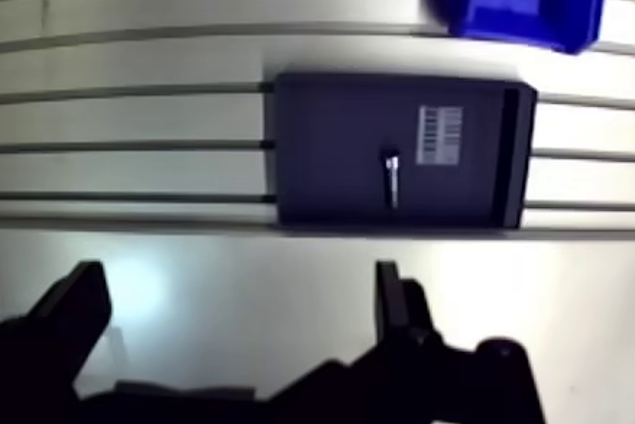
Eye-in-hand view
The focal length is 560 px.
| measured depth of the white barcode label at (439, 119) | 0.45 m |
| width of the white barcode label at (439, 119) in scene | 0.04 m |
